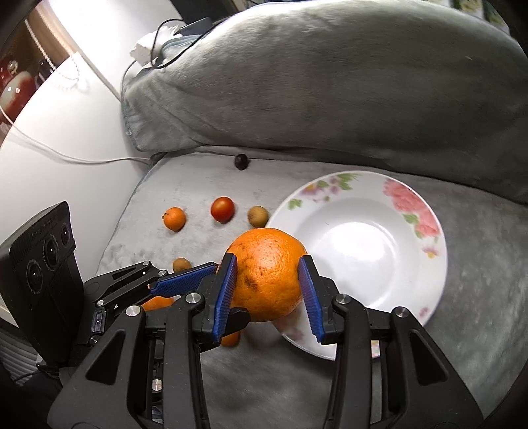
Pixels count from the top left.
Edge to edge, how wide is the red tomato? About 1.3 inches.
From the white floral plate near [369, 233], how far is the small orange near [175, 218]? About 10.4 inches.
Compute the norm of the vector from the red tomato near [222, 209] to the large orange near [266, 253]. About 5.8 inches.
